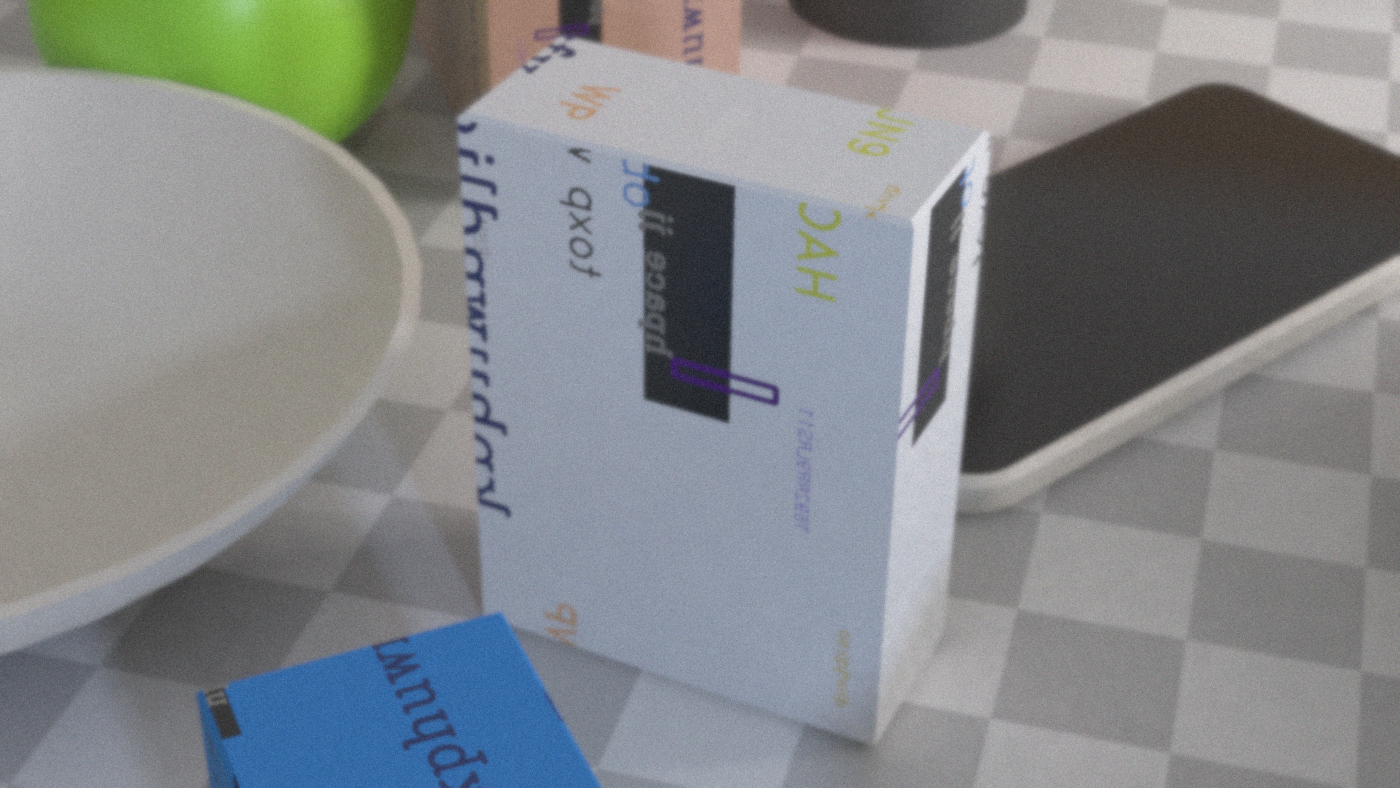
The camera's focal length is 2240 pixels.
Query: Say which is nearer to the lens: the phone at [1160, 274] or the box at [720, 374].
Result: the box
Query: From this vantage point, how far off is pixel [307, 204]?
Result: 16.3 inches
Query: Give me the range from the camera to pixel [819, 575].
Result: 12.7 inches
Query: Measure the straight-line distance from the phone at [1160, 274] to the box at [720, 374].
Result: 6.0 inches
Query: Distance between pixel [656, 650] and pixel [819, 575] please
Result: 1.4 inches
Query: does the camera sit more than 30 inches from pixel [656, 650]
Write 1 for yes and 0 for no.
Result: 0
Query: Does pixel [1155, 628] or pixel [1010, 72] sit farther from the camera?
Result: pixel [1010, 72]
